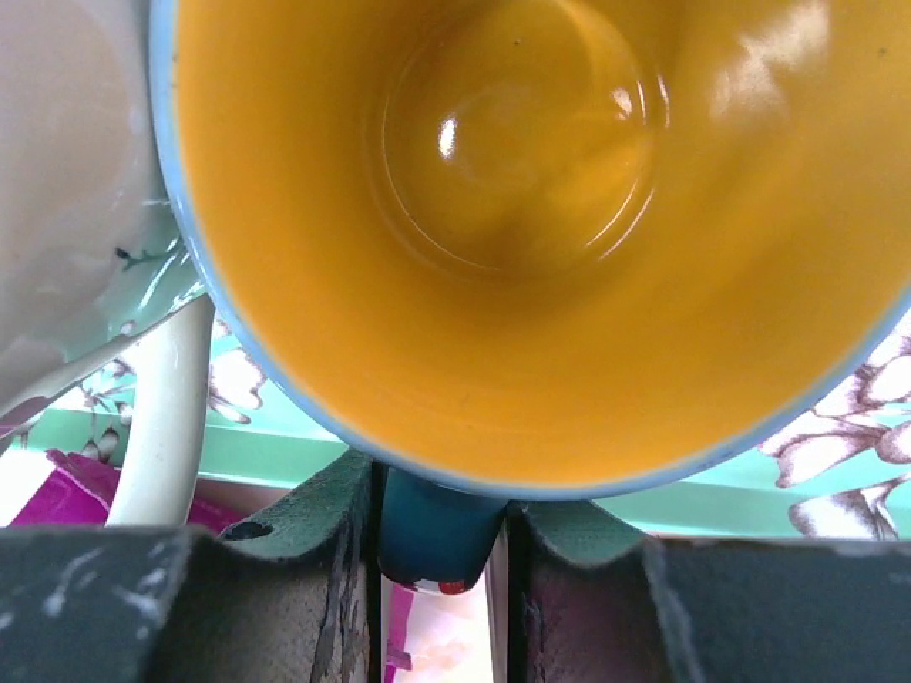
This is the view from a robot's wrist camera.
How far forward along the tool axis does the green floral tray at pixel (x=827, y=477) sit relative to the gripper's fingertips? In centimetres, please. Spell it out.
One centimetre.
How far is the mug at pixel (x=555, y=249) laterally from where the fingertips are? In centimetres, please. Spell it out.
Right: three centimetres.
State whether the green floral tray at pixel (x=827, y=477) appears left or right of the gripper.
Right.
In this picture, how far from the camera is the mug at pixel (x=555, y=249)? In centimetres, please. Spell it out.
Fifteen centimetres.
